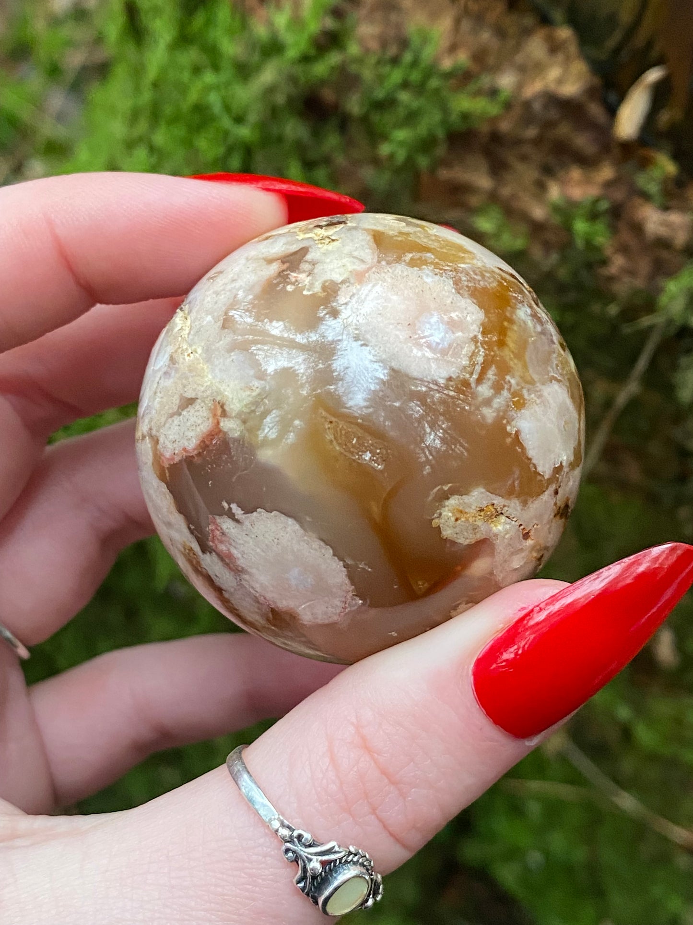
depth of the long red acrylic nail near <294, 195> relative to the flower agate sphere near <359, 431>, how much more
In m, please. Relative to the flower agate sphere near <359, 431>, the long red acrylic nail near <294, 195> is further back by 0.033 meters.
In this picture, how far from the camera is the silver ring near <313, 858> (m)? The range from the camera to the silver ring near <313, 858> is 0.112 meters.
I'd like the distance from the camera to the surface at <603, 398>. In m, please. The range from the camera to the surface at <603, 398> is 0.187 meters.
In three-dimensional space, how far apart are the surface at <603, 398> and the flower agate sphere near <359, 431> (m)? The segment joining the surface at <603, 398> and the flower agate sphere near <359, 431> has a length of 0.084 meters.
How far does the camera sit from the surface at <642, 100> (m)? The depth of the surface at <642, 100> is 0.158 meters.
